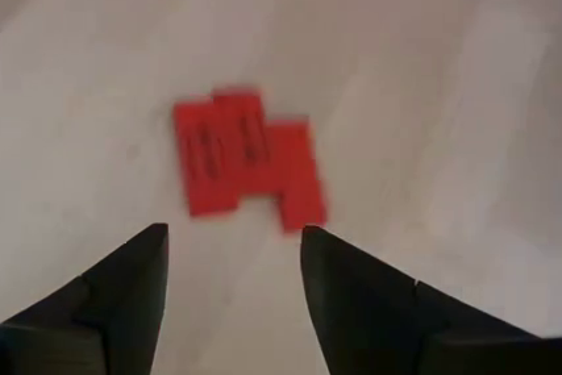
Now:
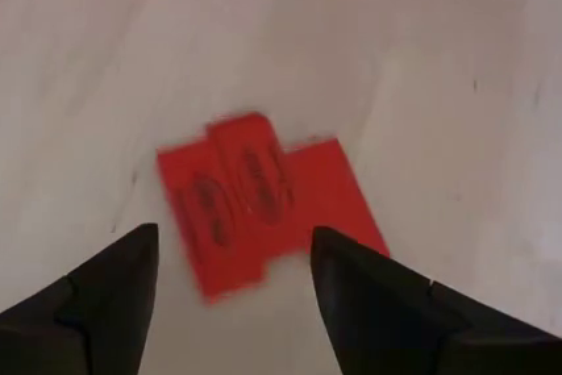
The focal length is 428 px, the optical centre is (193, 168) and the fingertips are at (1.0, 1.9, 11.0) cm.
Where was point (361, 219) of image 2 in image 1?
[313, 184]
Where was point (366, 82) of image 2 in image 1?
[336, 84]
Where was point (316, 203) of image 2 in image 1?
[283, 167]
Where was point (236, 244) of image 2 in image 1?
[222, 180]
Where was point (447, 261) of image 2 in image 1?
[368, 224]
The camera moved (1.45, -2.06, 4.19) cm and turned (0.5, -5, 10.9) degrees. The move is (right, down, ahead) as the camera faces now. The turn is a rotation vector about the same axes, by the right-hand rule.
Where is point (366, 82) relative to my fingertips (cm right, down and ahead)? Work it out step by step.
Same point in image 1: (336, 84)
Lens distortion: small
Corrected for the turn = (336, 84) rotated by (-0.5, 5, -10.9) degrees = (359, 55)
Shift in y = 55 - 82 = -27 px
Pixels from centre = 55 - 168 = -113 px
Depth = (focal length · move down - pixels from centre · move ahead) / shift = (428 · (-2.06) - (-113) · 4.19) / (-27) = (-881.68 - (-473.47)) / (-27) = -408.21 / (-27) = 15.1 cm
Right of the camera = (x - centre x) · depth / focal length = (366 - 193) · 15.1 / 428 = 6.1 cm
Down from the camera = (y - centre y) · depth / focal length = (82 - 168) · 15.1 / 428 = -3.0 cm
Offset = (right, down, depth) - fingertips = (6.1, -3.0, 15.1) - (1.0, 1.9, 11.0) = (5.1, -4.9, 4.1) cm
Between the fingers? no
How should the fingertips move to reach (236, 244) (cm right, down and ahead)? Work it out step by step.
Same point in image 1: (222, 180)
Lens distortion: small
Corrected for the turn = (222, 180) rotated by (-0.5, 5, -10.9) degrees = (262, 175)
Shift in y = 175 - 244 = -69 px
Pixels from centre = 175 - 168 = 7 px
Depth = (focal length · move down - pixels from centre · move ahead) / shift = (428 · (-2.06) - 7 · 4.19) / (-69) = (-881.68 - 29.33) / (-69) = -911.01 / (-69) = 13.2 cm
Right of the camera = (x - centre x) · depth / focal length = (236 - 193) · 13.2 / 428 = 1.3 cm
Down from the camera = (y - centre y) · depth / focal length = (244 - 168) · 13.2 / 428 = 2.3 cm
Offset = (right, down, depth) - fingertips = (1.3, 2.3, 13.2) - (1.0, 1.9, 11.0) = (0.3, 0.4, 2.2) cm
Between the fingers? no
